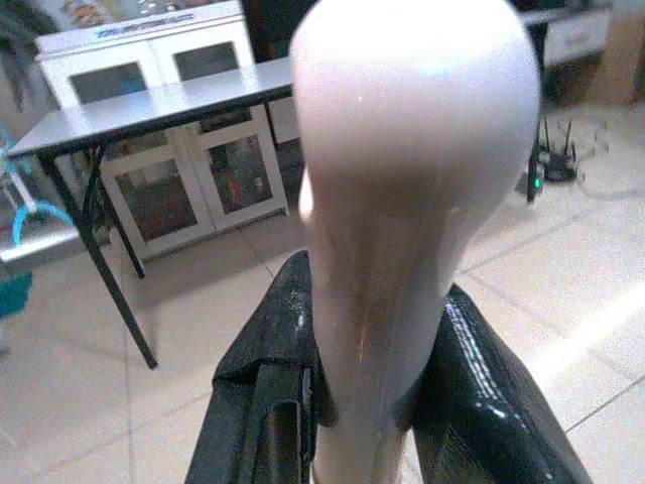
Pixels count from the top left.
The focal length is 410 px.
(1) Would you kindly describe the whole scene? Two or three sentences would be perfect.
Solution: A black gripper holds a smooth, pale object with a rounded, bulging top, which fills the middle of the view. Behind it is a room with a light tiled floor, a table with dark legs and a white cabinet with dark door panels. On the right, a small dark device with upright antennas sits on the floor near a green light.
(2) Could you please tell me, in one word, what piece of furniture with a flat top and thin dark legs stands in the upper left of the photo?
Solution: Table
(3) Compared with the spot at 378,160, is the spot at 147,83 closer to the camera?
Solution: nope
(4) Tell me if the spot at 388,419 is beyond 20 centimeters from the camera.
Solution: nope
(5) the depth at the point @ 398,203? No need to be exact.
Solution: approximately 5 centimeters
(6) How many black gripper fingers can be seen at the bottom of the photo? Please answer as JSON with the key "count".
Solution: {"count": 2}
